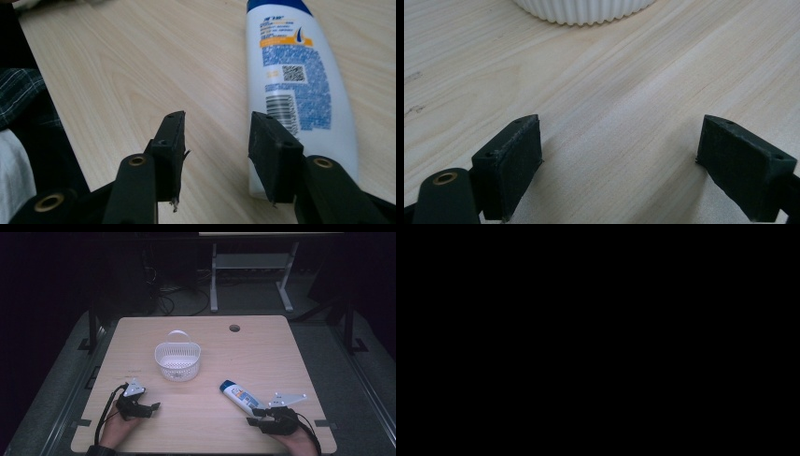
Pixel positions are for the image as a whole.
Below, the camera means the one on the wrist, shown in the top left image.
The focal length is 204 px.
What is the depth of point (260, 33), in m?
0.15
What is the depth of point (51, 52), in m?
0.27
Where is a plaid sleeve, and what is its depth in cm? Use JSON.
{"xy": [19, 93], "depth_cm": 26.6}
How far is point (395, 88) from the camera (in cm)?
14.2
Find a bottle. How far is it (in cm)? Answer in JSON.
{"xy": [299, 79], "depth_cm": 12.3}
